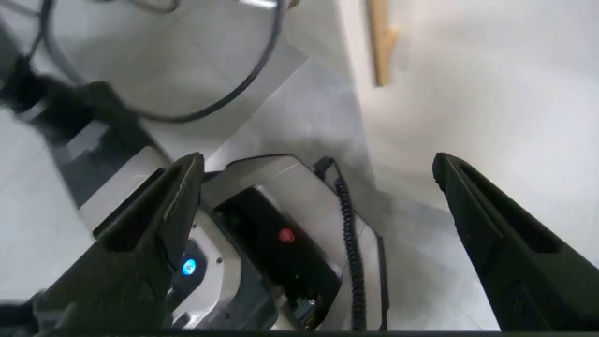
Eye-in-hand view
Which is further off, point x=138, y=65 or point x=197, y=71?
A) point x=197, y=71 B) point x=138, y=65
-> A
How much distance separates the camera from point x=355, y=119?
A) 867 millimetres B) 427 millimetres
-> A
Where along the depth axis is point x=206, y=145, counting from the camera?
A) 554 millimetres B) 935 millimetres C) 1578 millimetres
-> B
